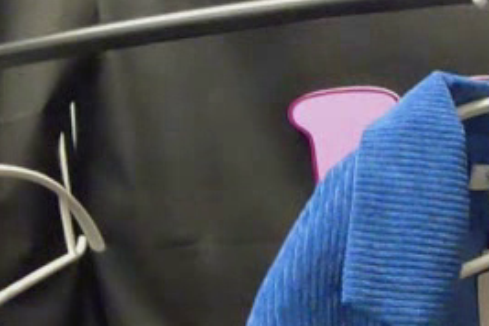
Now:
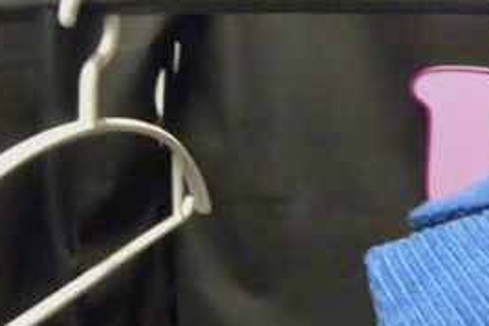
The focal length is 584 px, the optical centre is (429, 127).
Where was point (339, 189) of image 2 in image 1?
[241, 223]
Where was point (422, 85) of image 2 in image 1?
[299, 111]
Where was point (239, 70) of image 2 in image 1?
[130, 123]
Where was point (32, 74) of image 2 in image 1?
out of view
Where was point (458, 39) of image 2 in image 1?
[329, 63]
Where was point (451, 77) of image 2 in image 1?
[325, 100]
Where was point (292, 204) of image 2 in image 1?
[199, 242]
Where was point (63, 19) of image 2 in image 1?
out of view
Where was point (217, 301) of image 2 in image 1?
out of view
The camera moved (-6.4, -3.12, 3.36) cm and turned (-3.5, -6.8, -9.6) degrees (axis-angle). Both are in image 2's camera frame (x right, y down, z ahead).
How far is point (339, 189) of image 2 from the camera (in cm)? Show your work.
In image 1: (241, 223)
Lens distortion: too large to triangulate
Estimated depth ≈ 74.3 cm
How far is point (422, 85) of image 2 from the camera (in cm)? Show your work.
In image 1: (299, 111)
Lens distortion: too large to triangulate
Estimated depth ≈ 71.7 cm
